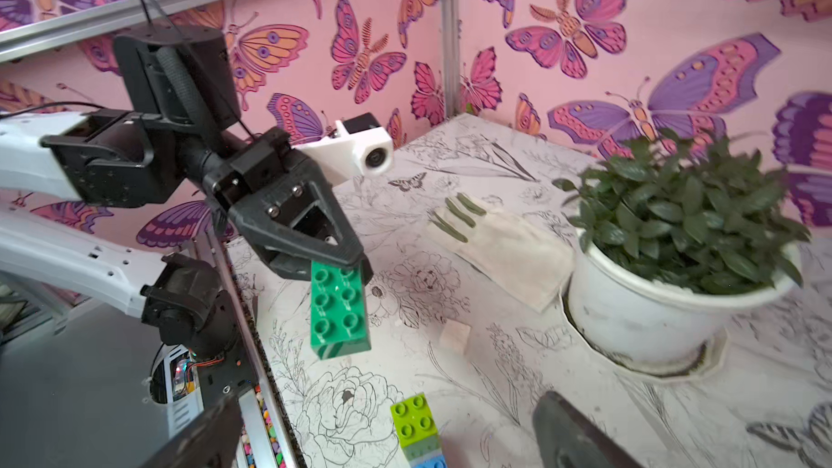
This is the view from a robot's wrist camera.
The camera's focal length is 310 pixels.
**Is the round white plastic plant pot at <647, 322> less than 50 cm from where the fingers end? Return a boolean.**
true

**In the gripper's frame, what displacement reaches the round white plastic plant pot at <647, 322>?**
25.3 cm to the right, 11.7 cm down and 17.3 cm forward

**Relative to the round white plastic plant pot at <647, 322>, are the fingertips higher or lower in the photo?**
lower

